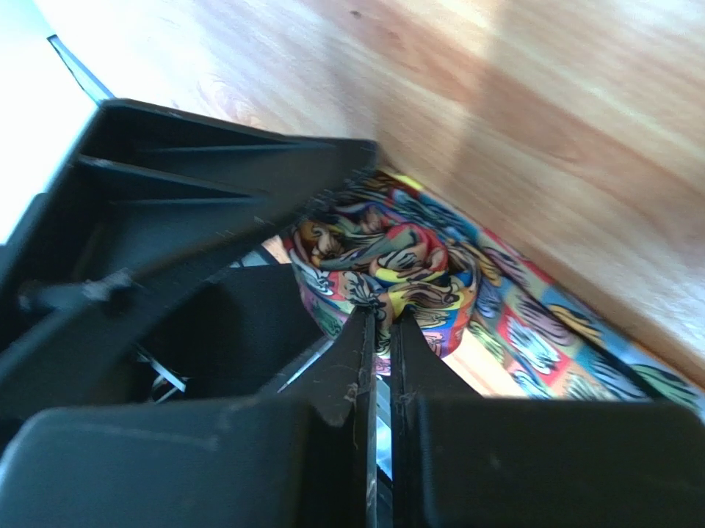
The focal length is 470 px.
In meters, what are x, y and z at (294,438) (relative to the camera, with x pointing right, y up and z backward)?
(-0.004, -0.013, -0.035)

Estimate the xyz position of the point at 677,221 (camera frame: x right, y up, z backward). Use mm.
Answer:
(58, 8, -80)

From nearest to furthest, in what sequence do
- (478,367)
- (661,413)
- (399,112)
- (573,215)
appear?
(661,413) < (573,215) < (399,112) < (478,367)

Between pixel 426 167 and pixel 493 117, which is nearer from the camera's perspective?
pixel 493 117

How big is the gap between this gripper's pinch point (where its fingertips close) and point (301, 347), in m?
0.048

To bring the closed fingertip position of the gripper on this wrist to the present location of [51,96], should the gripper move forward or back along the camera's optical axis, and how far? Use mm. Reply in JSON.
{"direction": "forward", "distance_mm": 548}

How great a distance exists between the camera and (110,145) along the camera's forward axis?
146 mm

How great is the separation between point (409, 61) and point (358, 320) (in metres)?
0.066

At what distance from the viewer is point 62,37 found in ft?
1.803

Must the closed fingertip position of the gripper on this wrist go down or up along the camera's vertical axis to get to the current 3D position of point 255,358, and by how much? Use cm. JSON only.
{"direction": "down", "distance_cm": 1.9}

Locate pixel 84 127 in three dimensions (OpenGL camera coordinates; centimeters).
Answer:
(-7.6, 3.9, -14.0)

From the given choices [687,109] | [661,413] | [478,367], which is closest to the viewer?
[661,413]

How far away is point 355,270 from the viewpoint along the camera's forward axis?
14.0 cm

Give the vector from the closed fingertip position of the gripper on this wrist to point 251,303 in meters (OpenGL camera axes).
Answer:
(-0.052, 0.001, -0.049)

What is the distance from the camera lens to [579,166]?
90 mm

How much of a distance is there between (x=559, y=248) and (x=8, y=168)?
800 millimetres

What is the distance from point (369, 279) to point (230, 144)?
6.0 cm

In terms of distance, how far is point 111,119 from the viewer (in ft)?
0.478

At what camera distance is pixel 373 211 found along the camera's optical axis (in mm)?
148

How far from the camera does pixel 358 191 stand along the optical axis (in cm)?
15.1

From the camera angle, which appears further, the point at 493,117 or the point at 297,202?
the point at 297,202

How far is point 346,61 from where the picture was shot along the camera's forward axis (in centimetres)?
13.2

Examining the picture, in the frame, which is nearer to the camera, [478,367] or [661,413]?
[661,413]

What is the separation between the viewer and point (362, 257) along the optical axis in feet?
0.459

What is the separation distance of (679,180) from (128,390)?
6.46 inches

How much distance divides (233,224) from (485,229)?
69 mm

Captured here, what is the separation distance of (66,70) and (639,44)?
31.57 inches
